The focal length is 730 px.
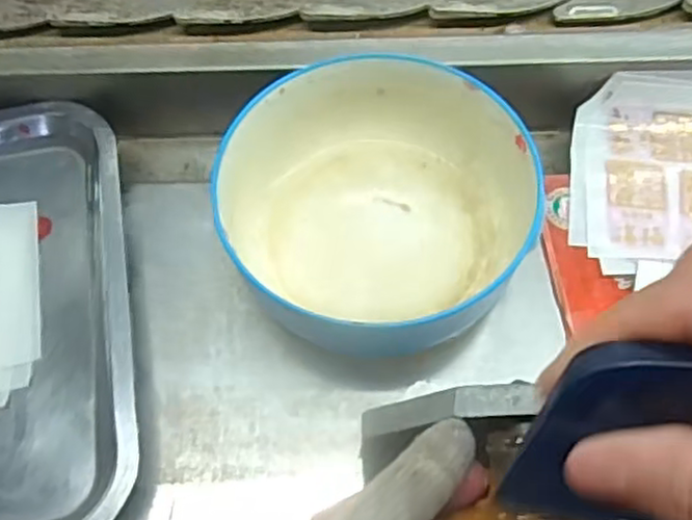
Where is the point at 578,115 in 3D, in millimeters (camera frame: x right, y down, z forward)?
(137, -85, 430)

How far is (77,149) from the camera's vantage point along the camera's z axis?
42.8 cm

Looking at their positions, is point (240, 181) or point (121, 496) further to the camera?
point (240, 181)

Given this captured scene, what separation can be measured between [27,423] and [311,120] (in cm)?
22.2

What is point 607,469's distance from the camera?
0.164 metres

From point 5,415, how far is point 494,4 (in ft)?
1.159

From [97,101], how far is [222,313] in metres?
0.156

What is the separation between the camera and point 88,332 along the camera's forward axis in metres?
0.378

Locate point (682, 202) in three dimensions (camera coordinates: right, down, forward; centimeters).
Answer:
(18.7, -3.2, 40.4)

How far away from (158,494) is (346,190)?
0.189m

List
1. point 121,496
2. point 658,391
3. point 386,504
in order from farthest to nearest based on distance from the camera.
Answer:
1. point 121,496
2. point 386,504
3. point 658,391

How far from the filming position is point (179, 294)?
0.393 metres

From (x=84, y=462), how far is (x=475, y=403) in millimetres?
218

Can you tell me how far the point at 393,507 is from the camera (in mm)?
202

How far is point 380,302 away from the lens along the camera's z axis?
0.385m

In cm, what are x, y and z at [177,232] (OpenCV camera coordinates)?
(-9.6, -1.6, 41.3)

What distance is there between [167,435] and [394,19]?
0.274 metres

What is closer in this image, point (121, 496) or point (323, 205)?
point (121, 496)

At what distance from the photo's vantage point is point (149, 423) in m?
0.360

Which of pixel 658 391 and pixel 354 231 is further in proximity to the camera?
pixel 354 231

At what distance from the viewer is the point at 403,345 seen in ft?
1.132

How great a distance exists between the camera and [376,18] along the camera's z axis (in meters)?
0.437

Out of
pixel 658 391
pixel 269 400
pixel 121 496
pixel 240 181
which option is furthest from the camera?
pixel 240 181
